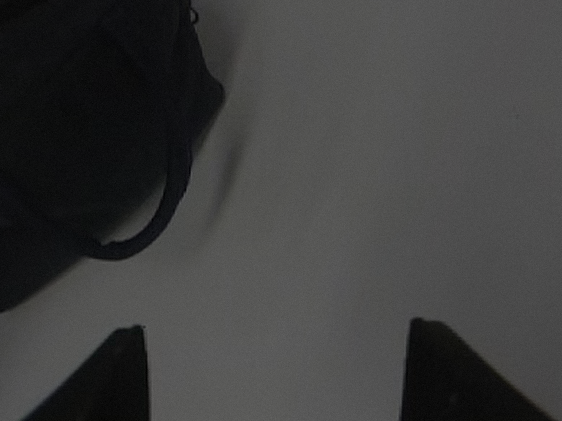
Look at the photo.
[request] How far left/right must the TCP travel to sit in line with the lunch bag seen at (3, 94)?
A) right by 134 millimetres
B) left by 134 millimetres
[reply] B
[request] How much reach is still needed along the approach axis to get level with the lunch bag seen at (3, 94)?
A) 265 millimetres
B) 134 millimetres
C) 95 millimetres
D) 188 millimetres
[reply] A
